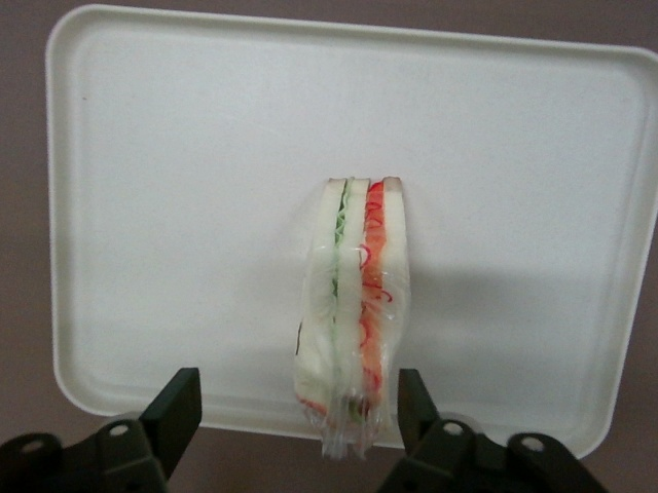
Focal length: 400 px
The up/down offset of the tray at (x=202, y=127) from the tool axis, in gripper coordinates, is 5 in up.
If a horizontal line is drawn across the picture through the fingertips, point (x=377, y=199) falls above it.
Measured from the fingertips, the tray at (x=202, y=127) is 7 in away.
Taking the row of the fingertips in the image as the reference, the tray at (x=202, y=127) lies above it.
